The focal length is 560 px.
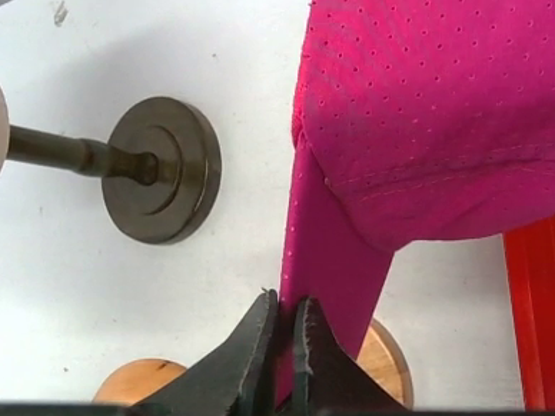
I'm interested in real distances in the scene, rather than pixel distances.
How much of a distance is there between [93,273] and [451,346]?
427 millimetres

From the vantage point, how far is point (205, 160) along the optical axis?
0.564 meters

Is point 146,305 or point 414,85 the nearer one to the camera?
point 414,85

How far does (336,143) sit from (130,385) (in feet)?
0.779

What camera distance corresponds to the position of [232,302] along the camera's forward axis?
555 mm

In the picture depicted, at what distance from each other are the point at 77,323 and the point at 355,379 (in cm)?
65.3

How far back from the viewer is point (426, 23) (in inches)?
5.01

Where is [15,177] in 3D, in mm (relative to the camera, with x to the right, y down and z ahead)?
(-347, -38, 766)

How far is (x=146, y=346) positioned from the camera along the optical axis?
2.016 ft

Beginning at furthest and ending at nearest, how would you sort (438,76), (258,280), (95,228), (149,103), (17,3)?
(17,3), (95,228), (149,103), (258,280), (438,76)

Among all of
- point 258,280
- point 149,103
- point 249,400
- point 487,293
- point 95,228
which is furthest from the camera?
point 95,228

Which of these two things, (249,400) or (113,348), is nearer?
(249,400)

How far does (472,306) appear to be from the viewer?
16.80 inches

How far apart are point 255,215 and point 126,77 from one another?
24.4 cm

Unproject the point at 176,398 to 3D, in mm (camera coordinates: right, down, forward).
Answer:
(-15, 27, 80)

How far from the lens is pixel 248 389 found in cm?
8.3

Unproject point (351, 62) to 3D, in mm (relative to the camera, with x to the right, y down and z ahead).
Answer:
(17, -33, 129)

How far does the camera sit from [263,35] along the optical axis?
1.840 ft

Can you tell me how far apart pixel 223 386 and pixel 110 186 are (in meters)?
0.567

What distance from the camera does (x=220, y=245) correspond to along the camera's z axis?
568 mm

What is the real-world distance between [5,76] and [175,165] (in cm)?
37.2

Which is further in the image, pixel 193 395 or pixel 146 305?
pixel 146 305

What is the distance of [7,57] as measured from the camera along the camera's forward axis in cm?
79.4
